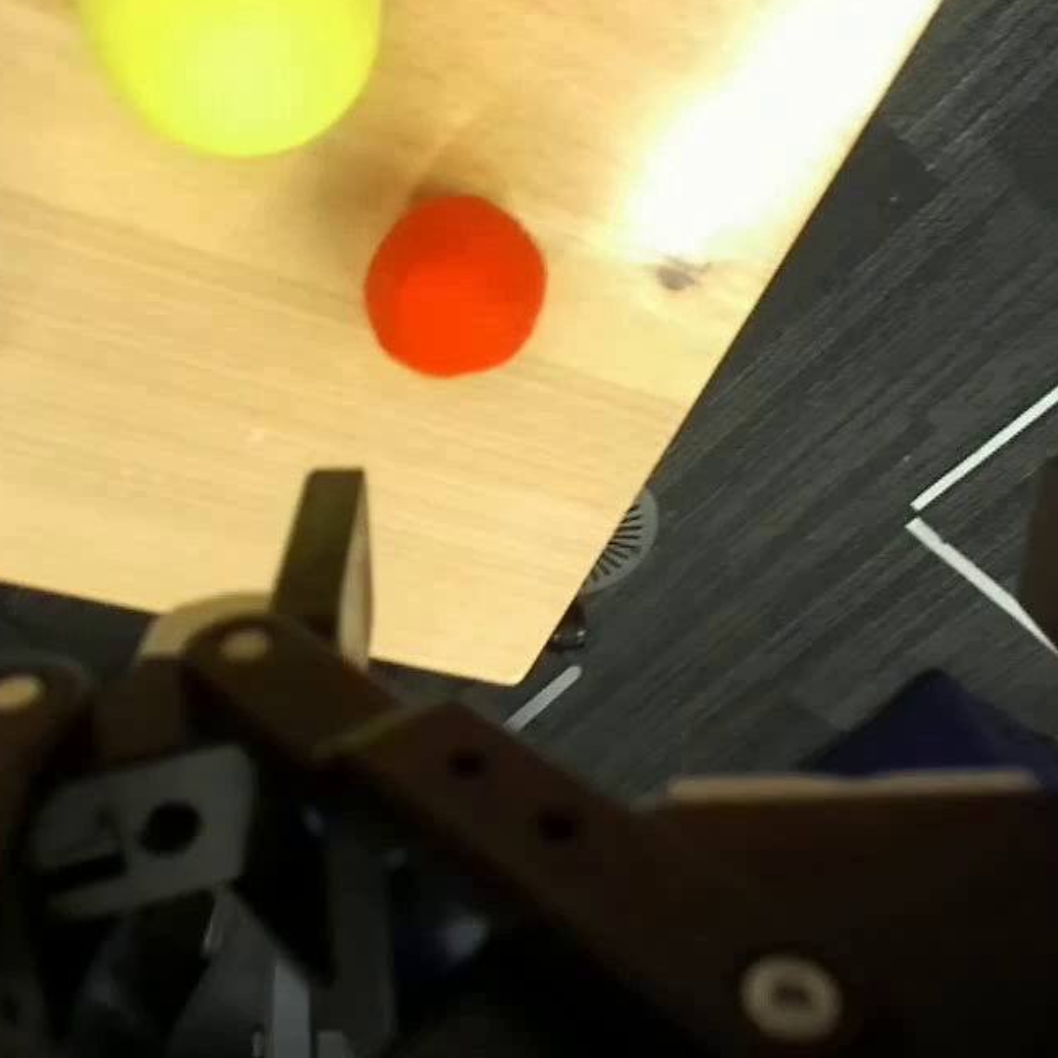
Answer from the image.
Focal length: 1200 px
which nearer the yellow ball or the red strawberry: The yellow ball.
